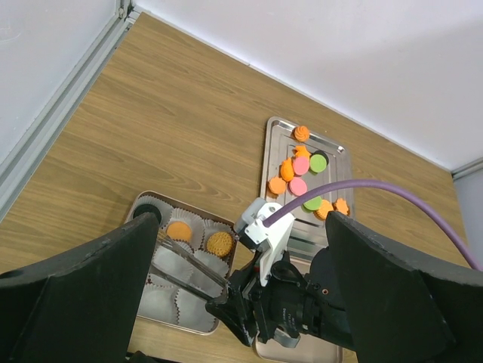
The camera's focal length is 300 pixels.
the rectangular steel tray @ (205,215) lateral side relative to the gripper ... Left
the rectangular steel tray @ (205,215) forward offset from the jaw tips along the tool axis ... 20.3 cm
